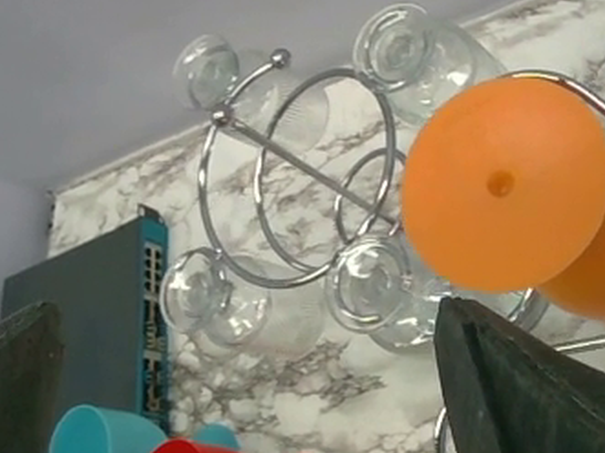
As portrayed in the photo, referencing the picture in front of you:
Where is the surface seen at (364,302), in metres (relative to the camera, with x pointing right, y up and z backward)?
(0.033, -0.041, -0.390)

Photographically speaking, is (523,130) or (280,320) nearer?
(523,130)

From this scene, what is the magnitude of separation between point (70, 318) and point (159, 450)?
14.85 inches

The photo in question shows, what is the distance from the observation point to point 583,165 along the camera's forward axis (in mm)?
230

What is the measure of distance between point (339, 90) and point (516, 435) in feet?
2.279

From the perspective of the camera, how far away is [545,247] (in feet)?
0.764

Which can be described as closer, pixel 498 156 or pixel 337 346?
pixel 498 156

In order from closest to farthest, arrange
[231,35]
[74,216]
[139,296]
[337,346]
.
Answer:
[337,346] < [231,35] < [139,296] < [74,216]

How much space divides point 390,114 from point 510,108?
0.172 metres

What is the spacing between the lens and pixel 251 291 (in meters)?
0.477

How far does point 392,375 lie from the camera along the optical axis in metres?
0.636

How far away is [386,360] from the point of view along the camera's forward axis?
25.35 inches

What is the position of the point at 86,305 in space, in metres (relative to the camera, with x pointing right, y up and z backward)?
(-0.262, -0.096, -0.862)

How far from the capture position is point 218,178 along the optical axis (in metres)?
0.851

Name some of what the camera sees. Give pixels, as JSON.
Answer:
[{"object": "orange wine glass", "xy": [507, 185]}]

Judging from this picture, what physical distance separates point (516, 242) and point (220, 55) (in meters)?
0.304

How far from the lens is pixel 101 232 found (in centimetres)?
96.5

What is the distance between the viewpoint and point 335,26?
0.723 meters
